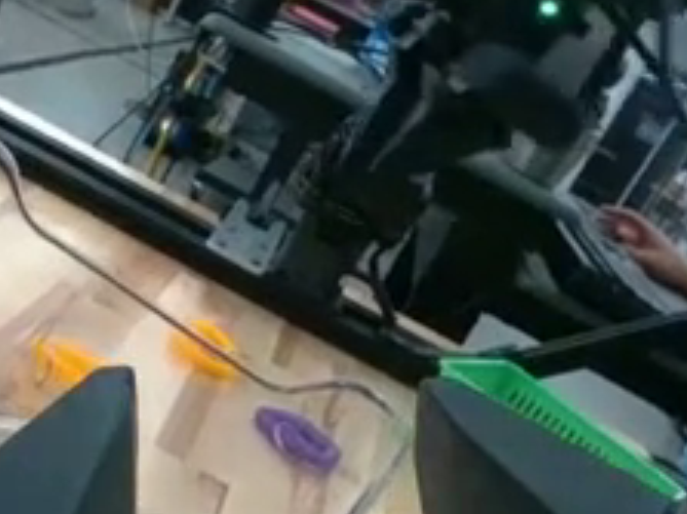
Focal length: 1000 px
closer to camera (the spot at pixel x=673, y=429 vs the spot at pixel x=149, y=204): The spot at pixel x=149, y=204
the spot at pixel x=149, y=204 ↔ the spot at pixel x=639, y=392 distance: 44.9cm
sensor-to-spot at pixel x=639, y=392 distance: 88.2cm
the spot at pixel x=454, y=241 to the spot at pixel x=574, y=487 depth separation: 94.9cm
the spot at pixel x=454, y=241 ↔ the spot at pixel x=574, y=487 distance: 95.4cm
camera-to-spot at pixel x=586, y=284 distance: 103.2cm
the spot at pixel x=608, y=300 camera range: 102.4cm
